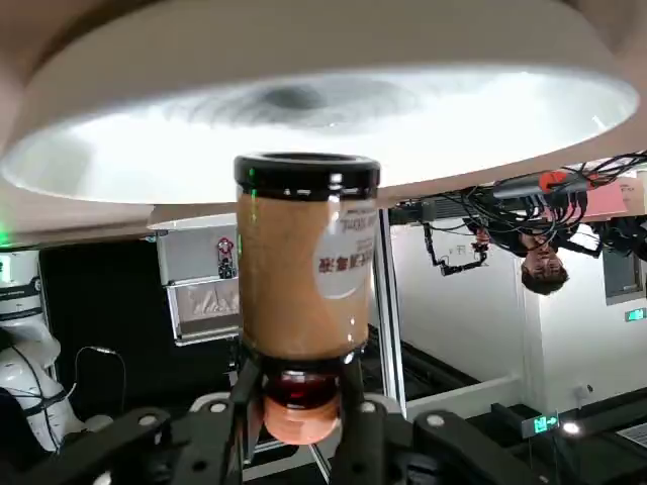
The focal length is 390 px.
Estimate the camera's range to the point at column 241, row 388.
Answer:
It's 0.121 m away.
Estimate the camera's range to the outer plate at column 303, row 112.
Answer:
It's 0.144 m away.
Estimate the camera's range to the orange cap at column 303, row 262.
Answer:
It's 0.112 m away.
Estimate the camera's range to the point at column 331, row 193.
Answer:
It's 0.105 m away.
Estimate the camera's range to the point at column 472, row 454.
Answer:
It's 0.088 m away.
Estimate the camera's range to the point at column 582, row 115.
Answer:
It's 0.131 m away.
